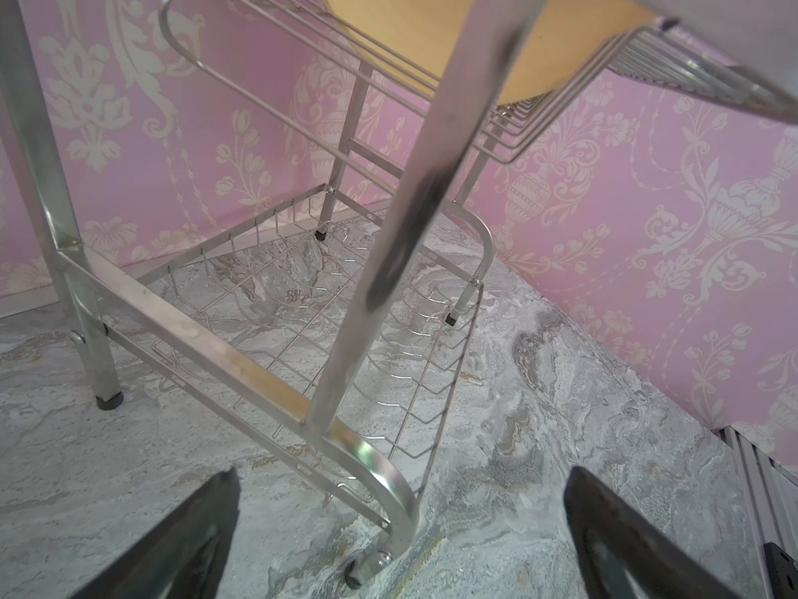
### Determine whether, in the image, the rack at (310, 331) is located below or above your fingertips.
above

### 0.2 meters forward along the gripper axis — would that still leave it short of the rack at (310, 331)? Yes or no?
yes

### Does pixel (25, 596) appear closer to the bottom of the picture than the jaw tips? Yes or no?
yes

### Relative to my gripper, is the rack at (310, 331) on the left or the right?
left

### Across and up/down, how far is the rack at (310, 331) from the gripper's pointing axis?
left 0.101 meters, then down 0.122 meters

